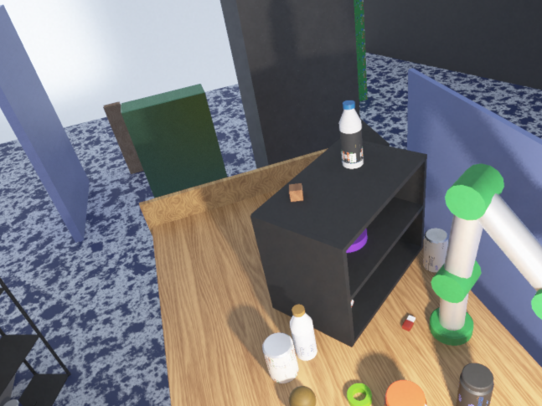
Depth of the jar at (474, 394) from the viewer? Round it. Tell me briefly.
Measured from the camera, the jar at (474, 394) is 87 centimeters away.
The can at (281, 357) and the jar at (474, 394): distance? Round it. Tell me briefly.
The real-world distance between the can at (281, 357) and the jar at (474, 394) is approximately 42 centimeters.
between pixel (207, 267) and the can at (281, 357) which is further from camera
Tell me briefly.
Depth comparison of pixel (207, 267) and the can at (281, 357): the farther is pixel (207, 267).
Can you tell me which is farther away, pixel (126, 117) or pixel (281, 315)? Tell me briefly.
Between pixel (126, 117) and pixel (281, 315), the object deeper in the scene is pixel (126, 117).
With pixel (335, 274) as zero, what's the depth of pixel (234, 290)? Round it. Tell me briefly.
From the viewpoint, pixel (234, 290) is farther than pixel (335, 274) by approximately 37 centimeters.
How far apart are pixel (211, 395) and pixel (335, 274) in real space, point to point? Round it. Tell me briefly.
From pixel (211, 395) to pixel (335, 274) it is 44 centimeters.
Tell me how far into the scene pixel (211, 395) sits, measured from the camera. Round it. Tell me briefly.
The depth of pixel (211, 395) is 112 centimeters.
